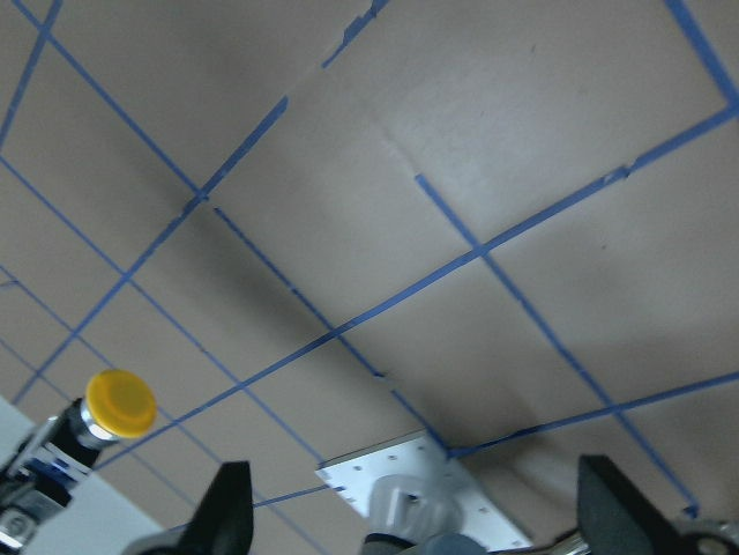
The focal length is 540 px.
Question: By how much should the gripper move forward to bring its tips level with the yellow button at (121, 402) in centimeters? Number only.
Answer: 19.9

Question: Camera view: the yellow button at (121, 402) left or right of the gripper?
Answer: left

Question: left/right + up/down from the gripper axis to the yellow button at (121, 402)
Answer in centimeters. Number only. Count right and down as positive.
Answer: [-18.2, 5.0]

